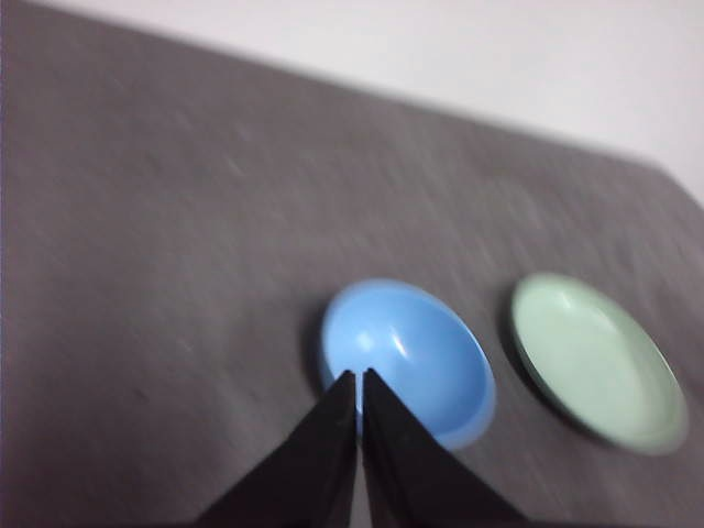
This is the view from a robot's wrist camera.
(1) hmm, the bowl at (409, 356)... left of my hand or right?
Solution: Right.
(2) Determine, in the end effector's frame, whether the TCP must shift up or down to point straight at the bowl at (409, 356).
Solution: Down.
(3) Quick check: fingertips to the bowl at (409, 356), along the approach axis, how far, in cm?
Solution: 26.0 cm.
